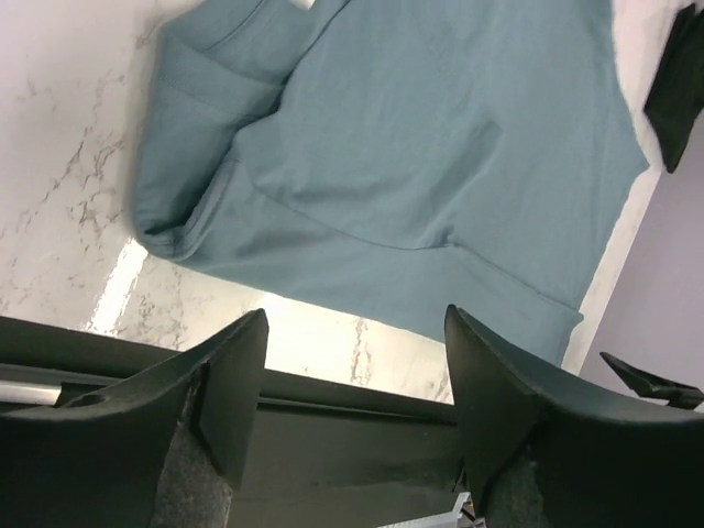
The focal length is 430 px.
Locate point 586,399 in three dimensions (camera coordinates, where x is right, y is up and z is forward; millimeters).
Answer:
(39, -23, 73)

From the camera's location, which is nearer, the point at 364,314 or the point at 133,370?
the point at 133,370

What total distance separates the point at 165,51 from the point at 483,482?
224mm

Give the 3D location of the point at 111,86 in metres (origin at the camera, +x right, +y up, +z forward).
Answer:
(-0.113, 0.082, 0.196)

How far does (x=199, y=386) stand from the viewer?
86mm

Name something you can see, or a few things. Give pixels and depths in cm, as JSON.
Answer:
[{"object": "black rail", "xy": [330, 407], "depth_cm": 35.6}]

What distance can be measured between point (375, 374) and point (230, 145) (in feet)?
0.77

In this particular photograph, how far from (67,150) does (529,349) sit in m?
0.57

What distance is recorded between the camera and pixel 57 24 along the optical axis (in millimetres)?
178

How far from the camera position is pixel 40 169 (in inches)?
7.34

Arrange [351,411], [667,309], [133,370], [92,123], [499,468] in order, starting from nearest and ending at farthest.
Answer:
[499,468] < [92,123] < [133,370] < [351,411] < [667,309]

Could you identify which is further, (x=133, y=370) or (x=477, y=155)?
(x=477, y=155)

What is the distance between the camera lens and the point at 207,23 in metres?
0.21

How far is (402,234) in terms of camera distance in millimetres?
355

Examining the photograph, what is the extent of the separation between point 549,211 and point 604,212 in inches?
7.40

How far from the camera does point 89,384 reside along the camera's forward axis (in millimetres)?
223

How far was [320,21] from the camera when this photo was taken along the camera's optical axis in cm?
25.5

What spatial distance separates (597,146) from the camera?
1.856 ft
